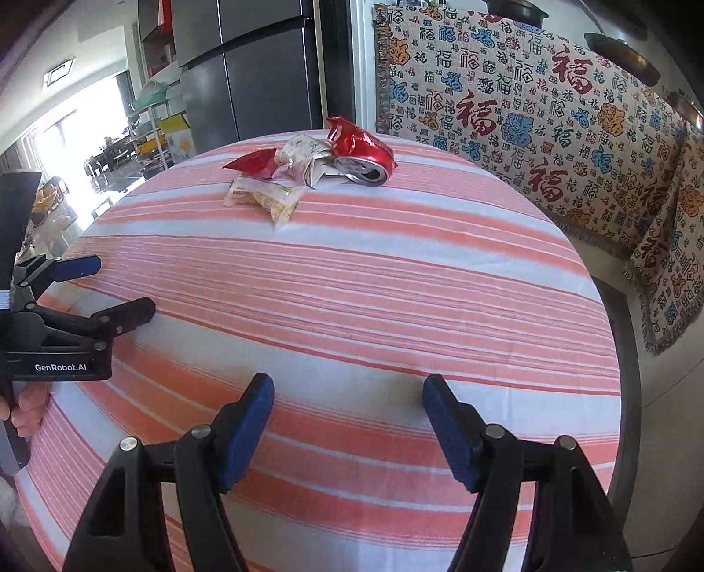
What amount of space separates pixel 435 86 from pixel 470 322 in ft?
2.468

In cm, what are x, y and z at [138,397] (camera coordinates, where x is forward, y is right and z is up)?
(12.2, -12.8, -5.8)

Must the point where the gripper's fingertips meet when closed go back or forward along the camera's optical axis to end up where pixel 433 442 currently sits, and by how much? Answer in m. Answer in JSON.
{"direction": "back", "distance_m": 0.020}

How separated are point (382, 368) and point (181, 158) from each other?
6.197 feet

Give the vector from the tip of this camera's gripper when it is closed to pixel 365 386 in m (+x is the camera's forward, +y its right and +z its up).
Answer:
(0.001, 0.008, -0.005)

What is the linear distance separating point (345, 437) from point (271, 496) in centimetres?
4.5

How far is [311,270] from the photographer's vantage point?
18.3 cm

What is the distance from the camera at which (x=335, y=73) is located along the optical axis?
59.9 cm

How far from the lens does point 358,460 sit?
10.6 cm

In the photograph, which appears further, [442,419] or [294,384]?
[294,384]

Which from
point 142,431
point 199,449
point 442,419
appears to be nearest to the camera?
point 199,449

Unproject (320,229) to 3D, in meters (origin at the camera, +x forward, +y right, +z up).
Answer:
(0.214, -0.021, 0.060)

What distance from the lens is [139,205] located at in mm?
292

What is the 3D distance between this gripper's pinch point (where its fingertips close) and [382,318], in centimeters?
4.3

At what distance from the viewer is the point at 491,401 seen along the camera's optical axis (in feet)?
0.389

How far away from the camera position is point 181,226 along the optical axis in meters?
0.237

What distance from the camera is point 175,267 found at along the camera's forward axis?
195mm

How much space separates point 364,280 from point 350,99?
2.522 feet

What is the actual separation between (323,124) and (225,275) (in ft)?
2.783

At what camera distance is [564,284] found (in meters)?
0.167

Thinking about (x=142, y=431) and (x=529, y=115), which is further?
(x=529, y=115)

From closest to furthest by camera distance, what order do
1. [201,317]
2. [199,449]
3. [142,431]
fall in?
[199,449], [142,431], [201,317]

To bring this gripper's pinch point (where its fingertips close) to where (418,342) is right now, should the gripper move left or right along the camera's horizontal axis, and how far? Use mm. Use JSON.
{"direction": "right", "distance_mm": 38}

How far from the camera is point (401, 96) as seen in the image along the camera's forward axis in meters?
0.619

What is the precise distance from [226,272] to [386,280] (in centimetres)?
11.6

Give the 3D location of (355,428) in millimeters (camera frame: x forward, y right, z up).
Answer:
(116, 4, -58)

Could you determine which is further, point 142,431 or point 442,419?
point 142,431
